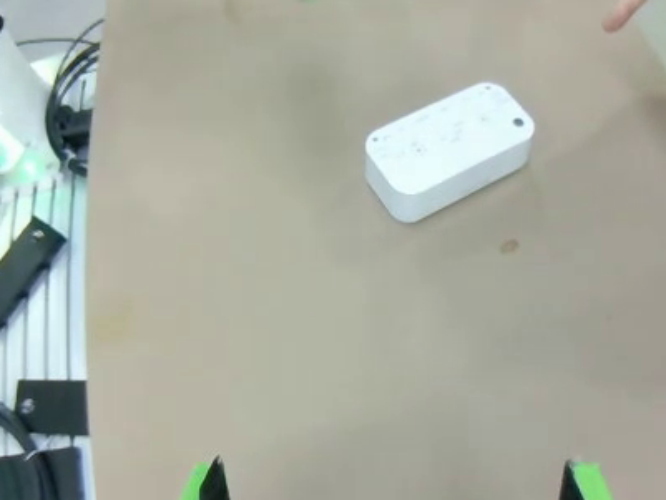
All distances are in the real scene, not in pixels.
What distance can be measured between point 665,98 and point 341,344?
1.342 feet

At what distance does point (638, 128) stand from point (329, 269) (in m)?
0.325

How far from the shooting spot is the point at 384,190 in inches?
18.71

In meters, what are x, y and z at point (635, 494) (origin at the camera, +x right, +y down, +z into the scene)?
(0.219, 0.174, 0.371)

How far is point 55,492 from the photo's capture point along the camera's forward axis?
0.539 meters

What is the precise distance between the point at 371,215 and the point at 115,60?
1.158 feet

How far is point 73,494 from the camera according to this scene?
21.18 inches

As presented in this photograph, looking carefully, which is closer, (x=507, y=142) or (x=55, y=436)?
(x=507, y=142)

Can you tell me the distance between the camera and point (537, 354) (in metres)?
0.429

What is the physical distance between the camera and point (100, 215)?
52.5 centimetres

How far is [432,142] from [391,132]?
0.034 m

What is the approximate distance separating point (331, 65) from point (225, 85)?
107 millimetres

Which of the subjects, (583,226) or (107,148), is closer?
(583,226)

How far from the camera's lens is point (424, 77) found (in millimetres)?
563

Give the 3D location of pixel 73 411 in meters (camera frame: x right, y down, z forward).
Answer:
(-0.276, 0.165, 0.581)

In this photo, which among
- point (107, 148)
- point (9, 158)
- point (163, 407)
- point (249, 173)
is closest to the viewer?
point (163, 407)

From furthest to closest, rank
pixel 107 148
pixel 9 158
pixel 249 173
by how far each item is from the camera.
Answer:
pixel 9 158 > pixel 107 148 > pixel 249 173

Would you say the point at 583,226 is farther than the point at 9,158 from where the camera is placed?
No

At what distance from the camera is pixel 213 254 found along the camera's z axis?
494 mm

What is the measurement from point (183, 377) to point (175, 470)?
72 mm

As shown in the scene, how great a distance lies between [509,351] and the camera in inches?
17.00

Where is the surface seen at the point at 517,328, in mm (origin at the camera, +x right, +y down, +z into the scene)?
(140, 58, 439)

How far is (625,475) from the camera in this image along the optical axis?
0.379 metres
